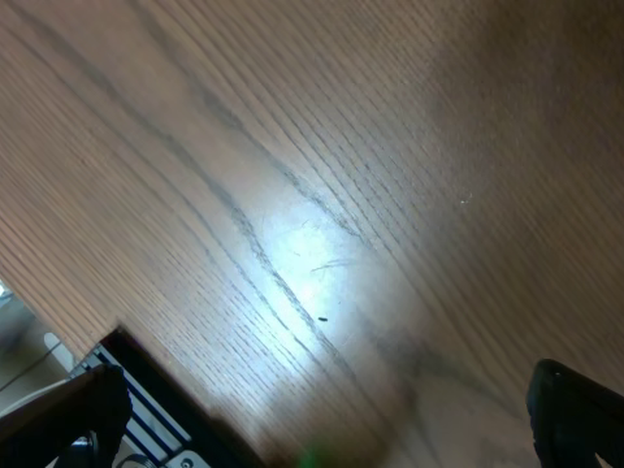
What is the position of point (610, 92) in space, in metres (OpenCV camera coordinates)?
(0.148, -0.070, 0.205)

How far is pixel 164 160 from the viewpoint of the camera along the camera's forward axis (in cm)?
28.3

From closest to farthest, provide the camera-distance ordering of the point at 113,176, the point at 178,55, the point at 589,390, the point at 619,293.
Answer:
the point at 589,390 → the point at 619,293 → the point at 178,55 → the point at 113,176

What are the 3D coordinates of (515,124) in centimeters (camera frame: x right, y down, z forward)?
(10.8, -5.8, 22.1)

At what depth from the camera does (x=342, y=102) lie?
0.791ft

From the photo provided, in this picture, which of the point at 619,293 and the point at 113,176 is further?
the point at 113,176

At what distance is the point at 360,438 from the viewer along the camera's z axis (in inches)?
12.24

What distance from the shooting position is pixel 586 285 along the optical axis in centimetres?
23.6

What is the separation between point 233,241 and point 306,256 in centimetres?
5.2

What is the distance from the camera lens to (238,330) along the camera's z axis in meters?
0.310

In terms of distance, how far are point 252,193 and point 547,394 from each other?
21.4 cm

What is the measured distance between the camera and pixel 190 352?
0.328 metres

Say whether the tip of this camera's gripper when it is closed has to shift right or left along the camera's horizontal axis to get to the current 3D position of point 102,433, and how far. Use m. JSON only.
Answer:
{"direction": "left", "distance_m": 0.043}

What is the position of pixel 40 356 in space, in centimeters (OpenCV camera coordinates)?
(-98.1, 44.5, 152.5)

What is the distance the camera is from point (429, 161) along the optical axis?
0.782 ft

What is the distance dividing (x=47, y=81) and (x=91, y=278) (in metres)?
0.146

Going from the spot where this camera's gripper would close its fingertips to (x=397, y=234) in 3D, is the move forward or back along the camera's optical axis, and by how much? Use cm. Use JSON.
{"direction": "forward", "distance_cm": 16.1}

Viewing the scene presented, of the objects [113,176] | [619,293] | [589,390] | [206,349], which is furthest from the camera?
[206,349]

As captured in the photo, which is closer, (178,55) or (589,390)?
(589,390)

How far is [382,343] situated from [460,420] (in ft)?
0.248

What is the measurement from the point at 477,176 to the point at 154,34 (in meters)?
0.210

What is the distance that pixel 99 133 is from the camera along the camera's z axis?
0.949 ft

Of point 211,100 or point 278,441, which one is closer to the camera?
point 211,100

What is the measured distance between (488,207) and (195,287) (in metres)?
0.205

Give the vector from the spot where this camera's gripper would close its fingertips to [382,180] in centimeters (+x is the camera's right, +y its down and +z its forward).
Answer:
(4.1, -6.6, 15.3)

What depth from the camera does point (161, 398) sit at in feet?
1.101

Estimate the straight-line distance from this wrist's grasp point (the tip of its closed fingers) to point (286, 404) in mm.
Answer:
244
